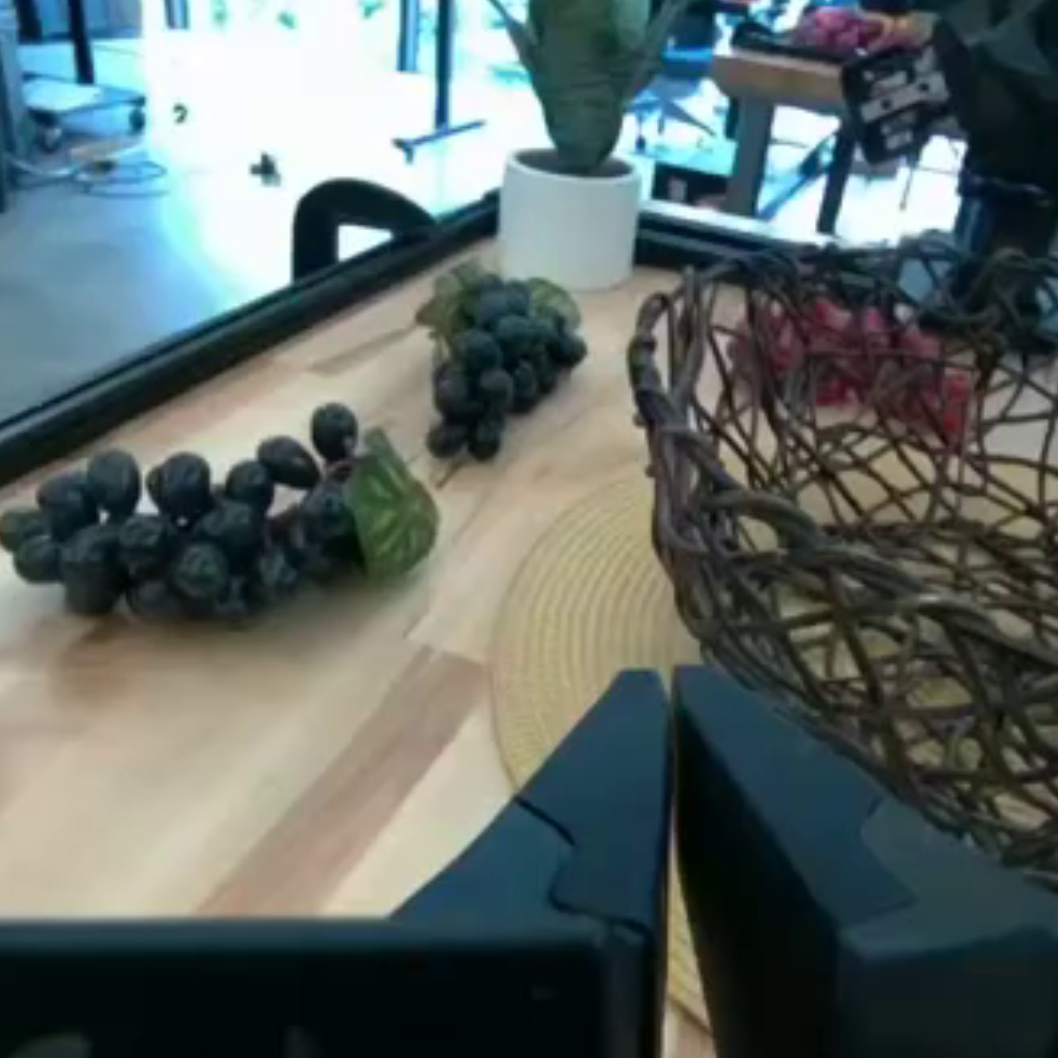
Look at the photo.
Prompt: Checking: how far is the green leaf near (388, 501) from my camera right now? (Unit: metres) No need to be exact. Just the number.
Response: 0.38

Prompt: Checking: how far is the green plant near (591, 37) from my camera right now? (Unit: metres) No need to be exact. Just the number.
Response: 0.62

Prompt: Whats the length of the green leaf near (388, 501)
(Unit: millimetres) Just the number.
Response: 53

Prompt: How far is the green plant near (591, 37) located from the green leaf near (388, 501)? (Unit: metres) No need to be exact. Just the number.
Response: 0.38

